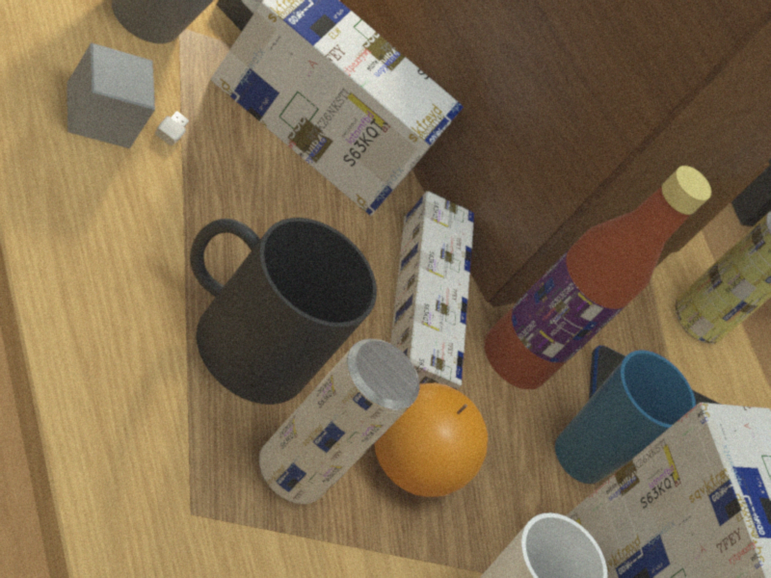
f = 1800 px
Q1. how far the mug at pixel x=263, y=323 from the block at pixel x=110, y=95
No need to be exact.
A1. I get 0.2 m.

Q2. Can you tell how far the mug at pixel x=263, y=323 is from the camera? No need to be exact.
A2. Close to 1.2 m.

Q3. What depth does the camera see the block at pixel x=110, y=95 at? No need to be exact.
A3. I'd say 1.3 m.

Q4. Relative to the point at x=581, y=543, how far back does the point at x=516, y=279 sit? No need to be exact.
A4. It's 0.2 m farther away.

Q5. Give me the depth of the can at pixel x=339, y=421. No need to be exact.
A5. The depth is 1.2 m.

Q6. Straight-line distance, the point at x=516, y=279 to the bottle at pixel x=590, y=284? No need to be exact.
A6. I'd say 0.1 m.

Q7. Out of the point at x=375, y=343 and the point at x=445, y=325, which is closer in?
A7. It looks like the point at x=375, y=343 is nearer.

